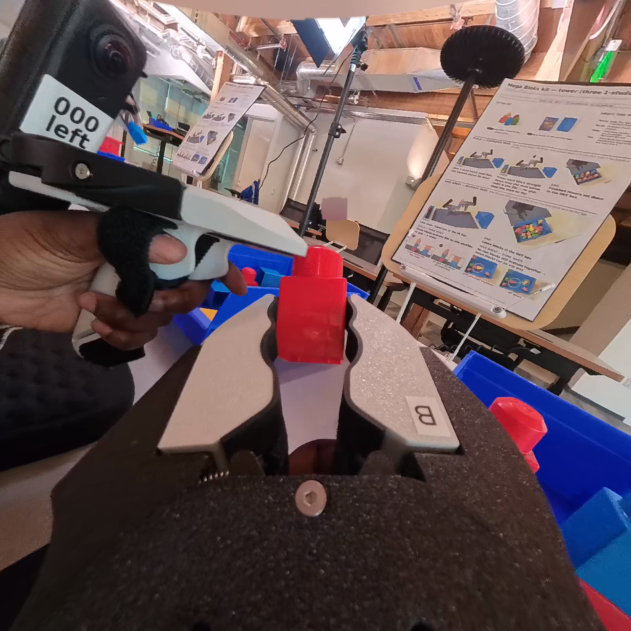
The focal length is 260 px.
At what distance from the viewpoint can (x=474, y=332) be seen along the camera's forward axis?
168.5cm

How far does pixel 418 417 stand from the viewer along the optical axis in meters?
0.070

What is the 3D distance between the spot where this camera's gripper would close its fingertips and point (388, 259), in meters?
0.504

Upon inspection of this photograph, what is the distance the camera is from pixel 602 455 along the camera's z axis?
0.993 ft

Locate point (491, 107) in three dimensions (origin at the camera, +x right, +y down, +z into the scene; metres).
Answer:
(0.368, -0.436, 0.555)

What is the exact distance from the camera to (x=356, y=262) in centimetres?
229.5

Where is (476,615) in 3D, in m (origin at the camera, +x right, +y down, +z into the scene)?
(0.023, 0.043, 0.038)

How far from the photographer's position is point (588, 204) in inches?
17.39

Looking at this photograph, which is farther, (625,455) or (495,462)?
(625,455)

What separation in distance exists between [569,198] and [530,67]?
154.68 inches

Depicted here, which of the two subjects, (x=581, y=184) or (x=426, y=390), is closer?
(x=426, y=390)

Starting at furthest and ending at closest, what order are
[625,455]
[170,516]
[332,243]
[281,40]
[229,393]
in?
1. [281,40]
2. [332,243]
3. [625,455]
4. [229,393]
5. [170,516]

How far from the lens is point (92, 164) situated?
102 millimetres

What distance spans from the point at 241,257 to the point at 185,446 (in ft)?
1.498

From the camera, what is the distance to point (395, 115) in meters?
4.523

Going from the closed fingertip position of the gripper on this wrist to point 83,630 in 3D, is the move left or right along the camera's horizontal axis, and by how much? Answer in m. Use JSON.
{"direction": "left", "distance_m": 0.030}

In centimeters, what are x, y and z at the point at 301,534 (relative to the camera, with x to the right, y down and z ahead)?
(-0.2, 3.8, 4.5)

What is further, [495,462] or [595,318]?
[595,318]

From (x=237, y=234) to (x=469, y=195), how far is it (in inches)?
23.02

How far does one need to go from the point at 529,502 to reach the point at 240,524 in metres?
0.057

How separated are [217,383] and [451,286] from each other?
0.542 metres

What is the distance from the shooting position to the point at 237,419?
0.068 metres

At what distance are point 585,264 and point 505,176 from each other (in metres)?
0.215

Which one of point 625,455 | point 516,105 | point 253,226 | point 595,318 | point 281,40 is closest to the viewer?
point 253,226

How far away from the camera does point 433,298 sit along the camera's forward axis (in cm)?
182.4

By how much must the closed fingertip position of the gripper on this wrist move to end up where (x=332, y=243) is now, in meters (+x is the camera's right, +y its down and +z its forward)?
(0.151, -0.628, 2.191)

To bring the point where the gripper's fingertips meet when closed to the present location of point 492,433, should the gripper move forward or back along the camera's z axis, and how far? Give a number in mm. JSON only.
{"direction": "back", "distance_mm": 78}
